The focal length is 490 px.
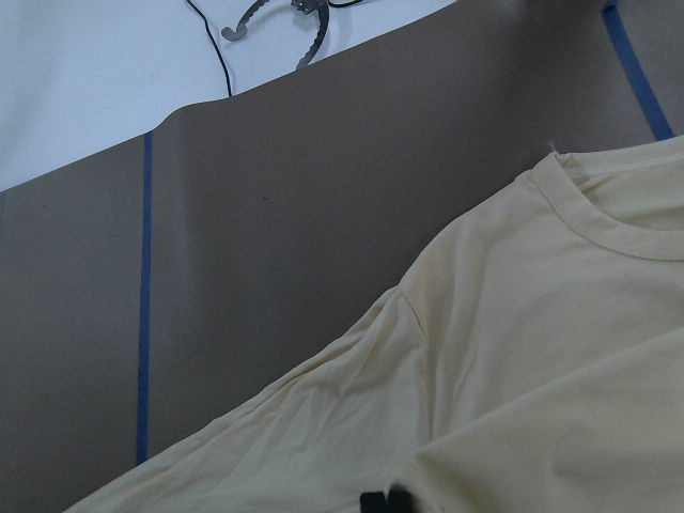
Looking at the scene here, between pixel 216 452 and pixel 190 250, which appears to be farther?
pixel 190 250

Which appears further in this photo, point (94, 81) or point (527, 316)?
point (94, 81)

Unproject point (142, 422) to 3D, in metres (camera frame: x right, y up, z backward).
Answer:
(-0.154, -0.128, -0.378)

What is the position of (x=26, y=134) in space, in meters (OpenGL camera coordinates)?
(-0.470, 0.179, -0.731)

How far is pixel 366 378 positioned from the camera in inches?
12.74

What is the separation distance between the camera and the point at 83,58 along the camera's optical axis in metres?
0.74

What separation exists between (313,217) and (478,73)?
0.16 m

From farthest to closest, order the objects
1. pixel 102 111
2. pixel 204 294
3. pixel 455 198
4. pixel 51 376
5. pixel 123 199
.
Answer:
pixel 102 111
pixel 123 199
pixel 51 376
pixel 204 294
pixel 455 198

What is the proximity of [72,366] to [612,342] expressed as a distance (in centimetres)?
41.3

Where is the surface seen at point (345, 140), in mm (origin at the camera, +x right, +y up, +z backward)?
(2, 91, -392)

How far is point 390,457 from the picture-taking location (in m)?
0.30

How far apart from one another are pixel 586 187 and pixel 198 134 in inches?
12.94

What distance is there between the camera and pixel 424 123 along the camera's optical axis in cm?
37.0

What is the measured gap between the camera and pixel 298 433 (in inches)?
12.94

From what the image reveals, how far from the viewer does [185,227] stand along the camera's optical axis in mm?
425

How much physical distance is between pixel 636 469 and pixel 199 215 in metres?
0.35

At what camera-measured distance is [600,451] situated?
0.25 metres

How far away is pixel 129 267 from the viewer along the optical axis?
434mm

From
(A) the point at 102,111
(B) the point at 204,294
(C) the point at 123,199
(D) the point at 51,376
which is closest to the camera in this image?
(B) the point at 204,294

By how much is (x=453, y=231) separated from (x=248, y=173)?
18.5 cm

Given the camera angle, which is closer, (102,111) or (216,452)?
(216,452)

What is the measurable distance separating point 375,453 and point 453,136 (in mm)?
223

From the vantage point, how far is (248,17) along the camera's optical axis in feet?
2.09
